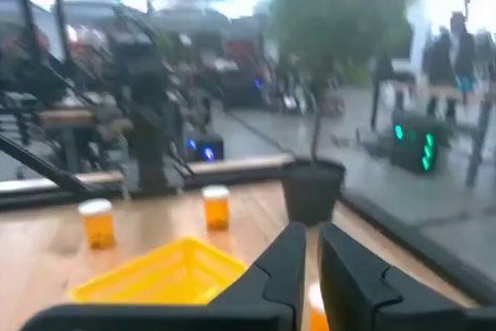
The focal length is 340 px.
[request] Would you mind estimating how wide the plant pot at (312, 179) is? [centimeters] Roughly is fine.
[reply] around 10 centimeters
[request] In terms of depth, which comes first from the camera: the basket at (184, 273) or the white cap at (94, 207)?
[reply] the basket
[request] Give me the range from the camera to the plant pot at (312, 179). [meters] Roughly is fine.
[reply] around 0.60 meters
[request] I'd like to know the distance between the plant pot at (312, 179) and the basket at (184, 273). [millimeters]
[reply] around 275 millimeters
